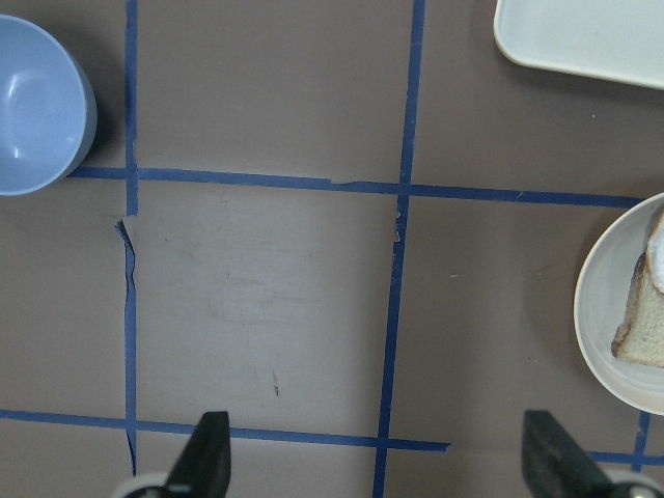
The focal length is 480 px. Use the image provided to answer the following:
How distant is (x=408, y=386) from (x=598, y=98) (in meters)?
0.300

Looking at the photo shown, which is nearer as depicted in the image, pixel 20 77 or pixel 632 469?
pixel 20 77

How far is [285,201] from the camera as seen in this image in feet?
1.392

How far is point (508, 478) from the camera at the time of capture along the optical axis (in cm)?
45.8

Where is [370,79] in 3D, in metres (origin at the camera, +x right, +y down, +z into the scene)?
(0.031, -0.145, 0.407)

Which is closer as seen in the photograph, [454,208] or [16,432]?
[454,208]

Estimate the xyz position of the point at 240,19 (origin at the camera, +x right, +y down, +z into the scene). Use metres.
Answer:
(-0.079, -0.194, 0.403)

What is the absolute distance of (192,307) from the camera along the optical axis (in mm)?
441

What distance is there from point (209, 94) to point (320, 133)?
0.329 feet

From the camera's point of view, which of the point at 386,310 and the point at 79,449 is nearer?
the point at 386,310

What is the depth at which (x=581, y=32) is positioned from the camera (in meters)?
0.394

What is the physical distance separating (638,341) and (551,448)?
357 millimetres

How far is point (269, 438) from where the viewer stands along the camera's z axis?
1.502ft

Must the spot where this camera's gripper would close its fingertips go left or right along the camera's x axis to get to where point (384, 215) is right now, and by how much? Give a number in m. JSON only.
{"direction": "right", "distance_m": 0.031}

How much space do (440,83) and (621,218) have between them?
7.28 inches

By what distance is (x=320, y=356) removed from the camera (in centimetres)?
44.4

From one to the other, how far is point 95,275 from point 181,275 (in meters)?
0.078

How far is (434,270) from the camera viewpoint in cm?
43.0

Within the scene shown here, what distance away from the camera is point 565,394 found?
0.444 m

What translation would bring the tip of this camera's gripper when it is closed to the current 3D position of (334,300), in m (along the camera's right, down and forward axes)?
(-0.013, -0.013, 0.276)

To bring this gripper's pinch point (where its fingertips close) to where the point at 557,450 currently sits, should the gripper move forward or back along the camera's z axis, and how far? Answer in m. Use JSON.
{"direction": "back", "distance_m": 0.038}

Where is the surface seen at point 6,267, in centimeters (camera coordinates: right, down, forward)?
(-30.0, 1.5, 43.9)

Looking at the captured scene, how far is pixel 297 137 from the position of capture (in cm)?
41.6

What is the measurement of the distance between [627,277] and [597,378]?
0.092 meters

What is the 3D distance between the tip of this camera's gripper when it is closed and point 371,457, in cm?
32.9
